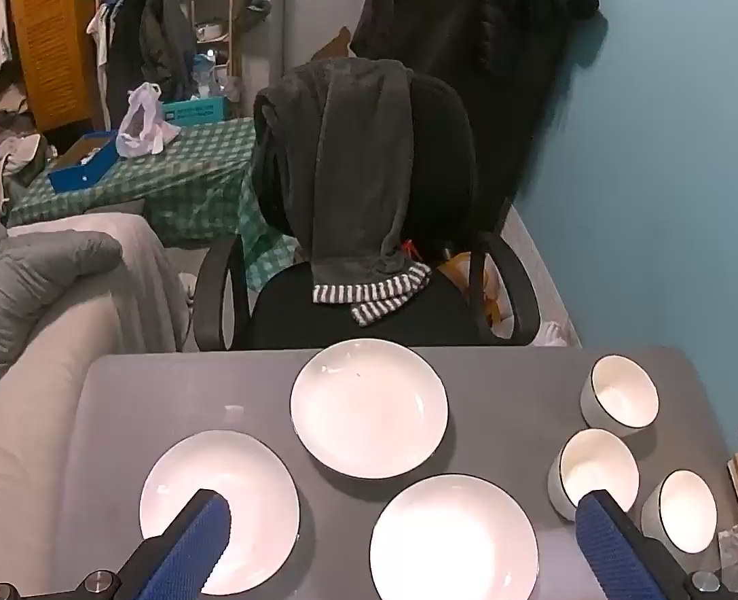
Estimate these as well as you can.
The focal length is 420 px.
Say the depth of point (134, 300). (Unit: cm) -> about 99.3 cm
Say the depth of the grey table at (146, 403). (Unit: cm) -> about 44.3 cm
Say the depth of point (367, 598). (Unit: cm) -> about 32.6 cm
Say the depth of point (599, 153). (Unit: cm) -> about 80.3 cm
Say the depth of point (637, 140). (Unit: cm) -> about 66.8 cm
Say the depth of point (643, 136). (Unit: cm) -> about 64.9 cm
